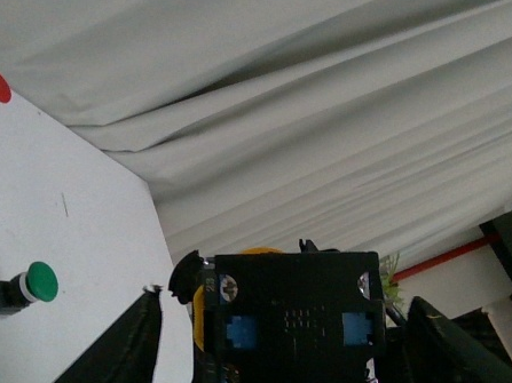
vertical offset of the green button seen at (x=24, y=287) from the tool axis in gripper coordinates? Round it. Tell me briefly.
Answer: Shift 8 in down.
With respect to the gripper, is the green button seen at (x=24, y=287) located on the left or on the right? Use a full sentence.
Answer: From the hand's current position, the green button seen at (x=24, y=287) is to the left.
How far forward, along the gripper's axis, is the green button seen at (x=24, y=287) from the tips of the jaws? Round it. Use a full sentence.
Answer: The remaining forward travel before the fingers are even with the green button seen at (x=24, y=287) is 9 in.
